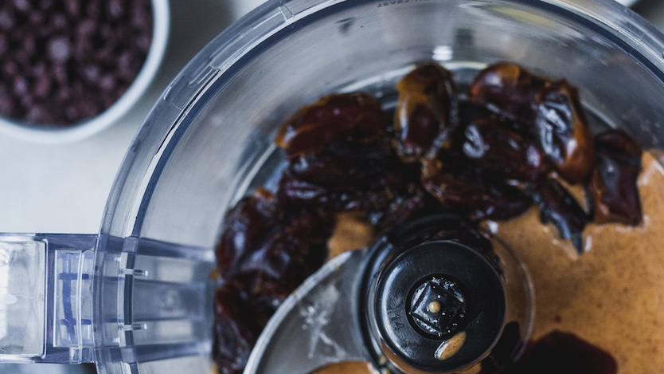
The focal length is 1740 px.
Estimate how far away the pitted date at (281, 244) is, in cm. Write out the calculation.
Edges: (223, 222), (322, 263)
True size ≈ 3.5 cm
Size in pixels = sqrt((322 - 223)^2 + (263 - 222)^2) = 107 px
Depth = focal length * true size / size in pixels = 1740 * 3.5 / 107 = 56.9 cm
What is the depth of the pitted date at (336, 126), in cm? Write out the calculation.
Edges: (276, 142), (385, 113)
True size ≈ 3.8 cm
Size in pixels = sqrt((385 - 276)^2 + (142 - 113)^2) = 113 px
Depth = focal length * true size / size in pixels = 1740 * 3.8 / 113 = 58.5 cm
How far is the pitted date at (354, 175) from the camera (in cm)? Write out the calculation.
Edges: (277, 190), (414, 177)
True size ≈ 4.5 cm
Size in pixels = sqrt((414 - 277)^2 + (190 - 177)^2) = 138 px
Depth = focal length * true size / size in pixels = 1740 * 4.5 / 138 = 56.7 cm
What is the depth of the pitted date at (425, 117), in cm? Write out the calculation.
Edges: (427, 63), (426, 158)
True size ≈ 3.1 cm
Size in pixels = sqrt((427 - 426)^2 + (158 - 63)^2) = 95 px
Depth = focal length * true size / size in pixels = 1740 * 3.1 / 95 = 56.8 cm
